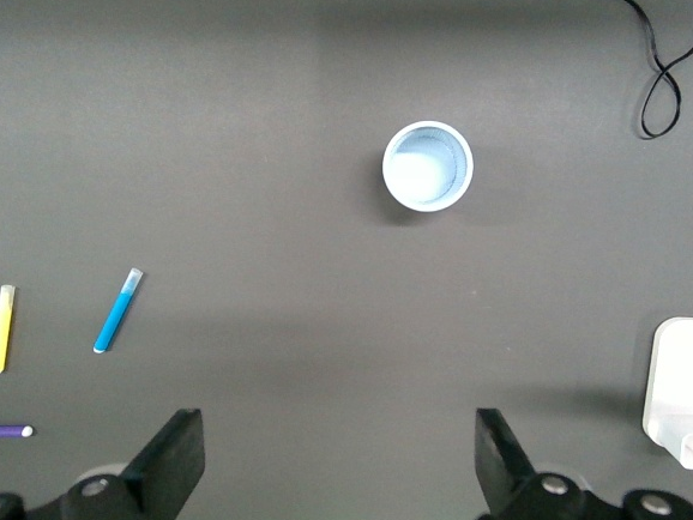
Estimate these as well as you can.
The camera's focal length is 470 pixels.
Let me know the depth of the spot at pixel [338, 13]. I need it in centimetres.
54.7
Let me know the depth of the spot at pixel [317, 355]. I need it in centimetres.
62.2
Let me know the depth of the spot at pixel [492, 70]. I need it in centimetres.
53.7
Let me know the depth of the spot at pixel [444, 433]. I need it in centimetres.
61.9
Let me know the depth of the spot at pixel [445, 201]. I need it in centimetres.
47.6
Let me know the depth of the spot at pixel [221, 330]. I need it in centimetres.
63.2
